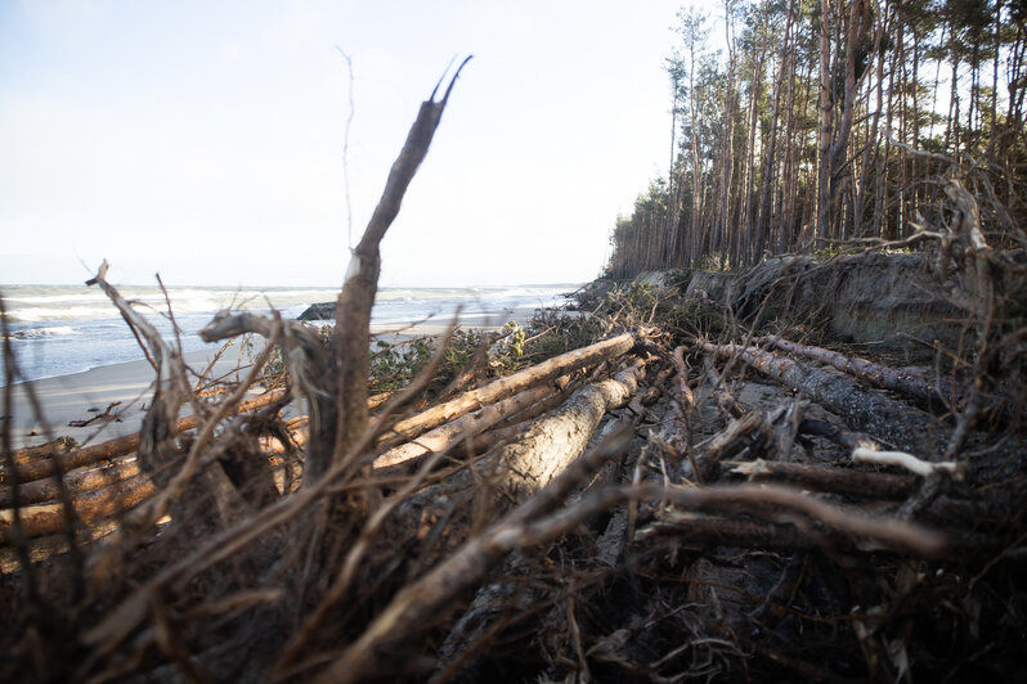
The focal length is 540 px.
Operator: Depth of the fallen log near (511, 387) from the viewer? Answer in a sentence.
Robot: The camera is 16.4 feet from the fallen log near (511, 387).
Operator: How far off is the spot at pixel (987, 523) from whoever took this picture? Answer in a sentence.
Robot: The spot at pixel (987, 523) sits about 7.7 feet away.
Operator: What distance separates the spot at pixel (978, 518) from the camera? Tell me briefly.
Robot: About 7.6 feet from the camera.
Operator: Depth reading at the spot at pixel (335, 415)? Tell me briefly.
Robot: Maybe 7.8 feet.
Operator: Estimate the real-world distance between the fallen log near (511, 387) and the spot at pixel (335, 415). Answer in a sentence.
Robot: I'd say 9.0 feet.
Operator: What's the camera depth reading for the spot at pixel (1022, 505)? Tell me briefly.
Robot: Estimated at 7.6 feet.
